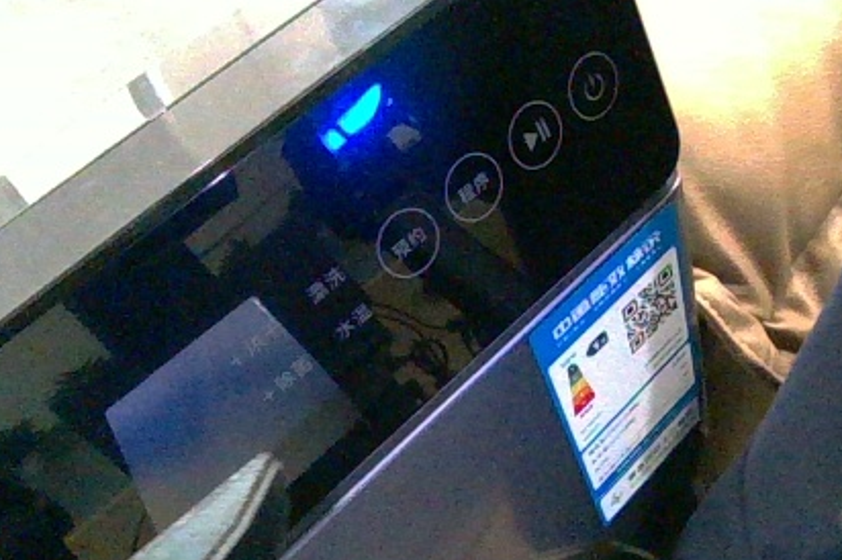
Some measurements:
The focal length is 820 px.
**Question:** How much farther forward along the approach axis is the blue-and-white label located at (x=624, y=354) than the fingertips? I need it in centimeters. Just the number.
**Answer:** 16.9

**Question:** Does reaching the blue-and-white label located at (x=624, y=354) mean moving the hand left or right?
**Answer:** right

